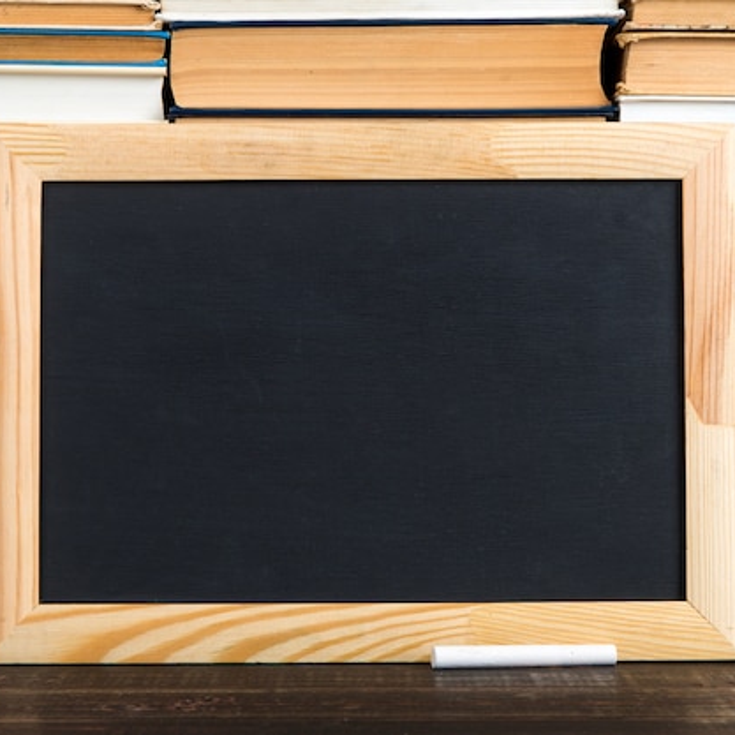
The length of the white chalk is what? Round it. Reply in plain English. It measures roughly 0.08 metres.
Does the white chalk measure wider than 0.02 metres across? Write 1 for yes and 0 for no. 0
